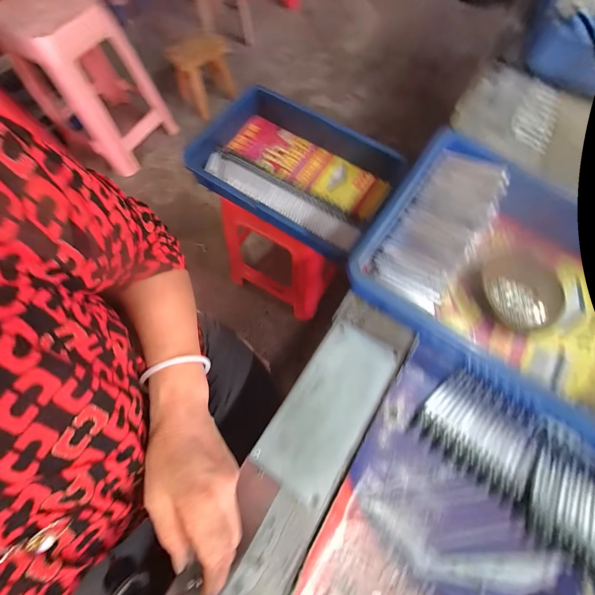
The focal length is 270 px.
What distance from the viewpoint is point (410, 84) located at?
131.6cm

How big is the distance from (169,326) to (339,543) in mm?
292

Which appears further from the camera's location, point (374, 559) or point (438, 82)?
point (438, 82)

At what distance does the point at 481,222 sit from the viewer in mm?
347

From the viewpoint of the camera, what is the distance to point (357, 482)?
305 millimetres

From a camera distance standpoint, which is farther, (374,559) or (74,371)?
(374,559)

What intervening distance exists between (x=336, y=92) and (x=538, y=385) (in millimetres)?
1569

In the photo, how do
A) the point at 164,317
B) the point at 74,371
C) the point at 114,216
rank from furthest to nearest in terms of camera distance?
1. the point at 164,317
2. the point at 114,216
3. the point at 74,371

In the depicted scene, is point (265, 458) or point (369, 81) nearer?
point (265, 458)

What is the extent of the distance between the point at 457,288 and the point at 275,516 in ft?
1.19

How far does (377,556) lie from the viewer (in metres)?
0.28

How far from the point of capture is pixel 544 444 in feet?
1.06

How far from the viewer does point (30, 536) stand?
0.17 m

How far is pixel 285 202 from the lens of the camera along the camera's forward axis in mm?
608

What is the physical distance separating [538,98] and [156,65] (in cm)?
158.8

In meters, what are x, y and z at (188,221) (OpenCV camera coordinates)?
(-0.453, -0.317, 1.111)

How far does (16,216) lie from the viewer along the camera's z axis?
136 millimetres

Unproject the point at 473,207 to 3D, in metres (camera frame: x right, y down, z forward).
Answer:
(0.231, -0.118, 0.351)

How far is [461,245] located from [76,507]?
0.45m

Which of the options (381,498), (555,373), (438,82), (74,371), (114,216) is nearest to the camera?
(74,371)

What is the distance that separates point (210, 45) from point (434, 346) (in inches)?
58.56

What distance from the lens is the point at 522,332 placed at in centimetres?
36.0

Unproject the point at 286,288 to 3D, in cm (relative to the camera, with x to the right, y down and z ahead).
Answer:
(-3.7, -3.0, 89.6)
